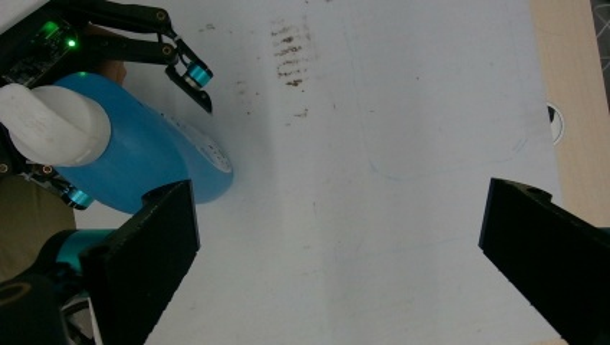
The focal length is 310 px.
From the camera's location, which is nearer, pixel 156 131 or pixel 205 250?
pixel 156 131

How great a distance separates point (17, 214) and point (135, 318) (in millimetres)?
508

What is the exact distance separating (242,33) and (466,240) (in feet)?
1.045

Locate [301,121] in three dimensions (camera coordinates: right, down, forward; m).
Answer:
(-0.003, -0.052, 0.322)

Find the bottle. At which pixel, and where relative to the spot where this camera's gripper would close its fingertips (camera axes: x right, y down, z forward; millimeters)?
(144,157), offset (-88, -14, 42)

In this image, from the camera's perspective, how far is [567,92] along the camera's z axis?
35.7cm

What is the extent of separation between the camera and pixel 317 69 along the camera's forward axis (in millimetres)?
324

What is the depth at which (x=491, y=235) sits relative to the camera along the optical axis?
0.095 metres

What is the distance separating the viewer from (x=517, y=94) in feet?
1.096

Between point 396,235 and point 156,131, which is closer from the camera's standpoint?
point 156,131

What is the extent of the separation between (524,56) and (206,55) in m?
0.339

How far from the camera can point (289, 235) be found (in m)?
0.320

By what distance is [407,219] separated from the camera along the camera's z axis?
326 mm

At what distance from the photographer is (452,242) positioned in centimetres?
32.7

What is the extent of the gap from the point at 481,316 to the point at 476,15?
322 millimetres

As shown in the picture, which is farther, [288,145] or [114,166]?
[288,145]

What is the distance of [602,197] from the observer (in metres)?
0.354

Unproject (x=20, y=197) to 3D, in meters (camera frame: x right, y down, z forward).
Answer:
(-0.396, 0.036, 0.433)
